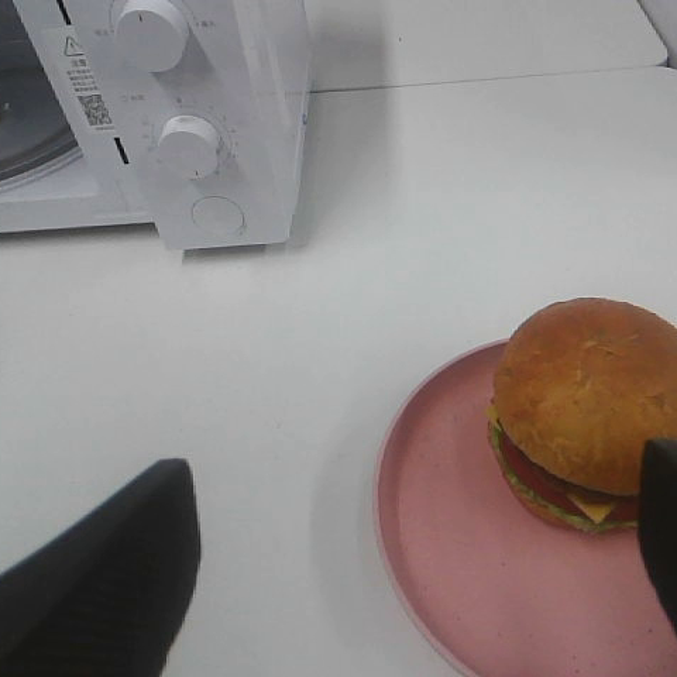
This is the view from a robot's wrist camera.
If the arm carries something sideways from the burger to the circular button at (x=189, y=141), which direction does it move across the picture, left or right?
Left
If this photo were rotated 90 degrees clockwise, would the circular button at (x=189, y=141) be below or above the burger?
Above
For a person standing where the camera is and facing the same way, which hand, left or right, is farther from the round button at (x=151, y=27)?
Right
